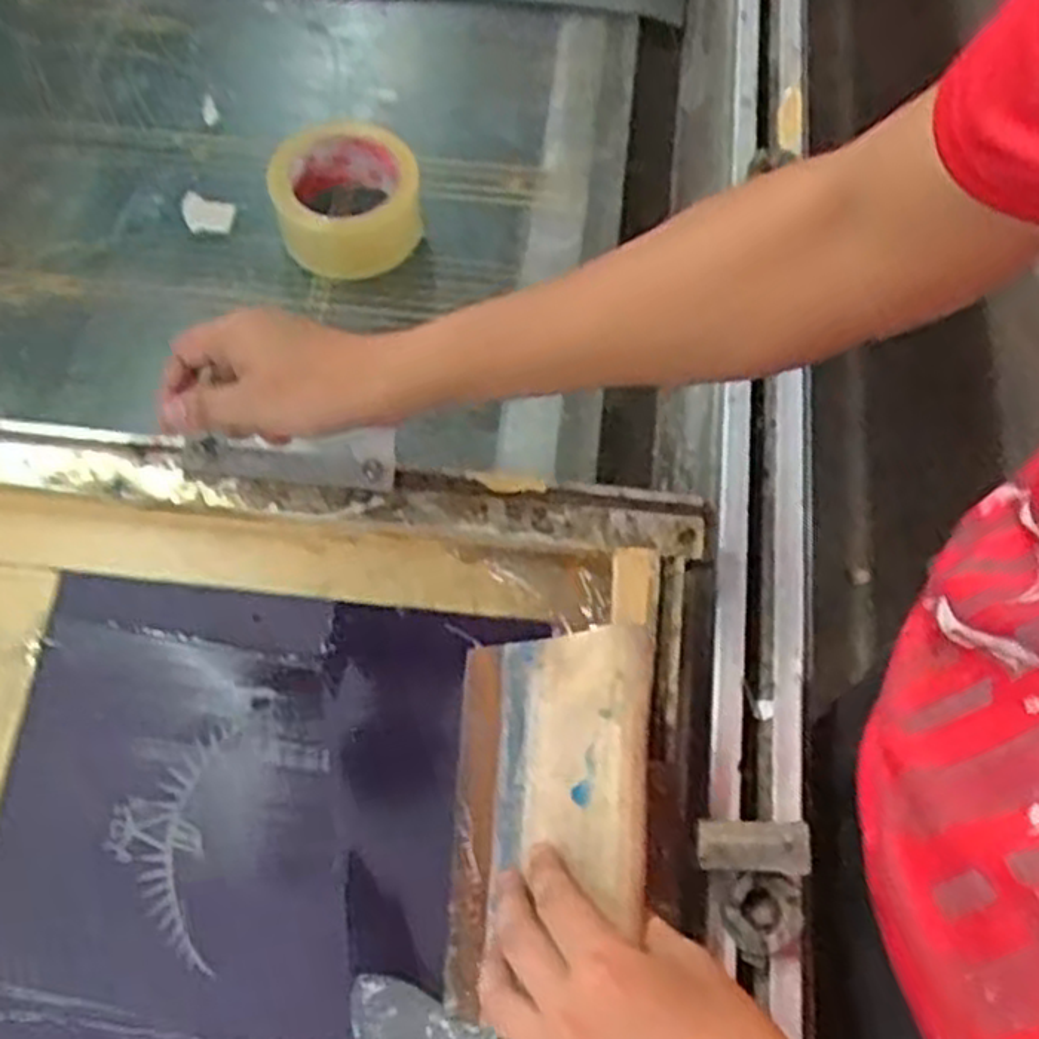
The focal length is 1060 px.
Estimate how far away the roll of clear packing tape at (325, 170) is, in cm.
75.4
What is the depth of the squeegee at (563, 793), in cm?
52.2
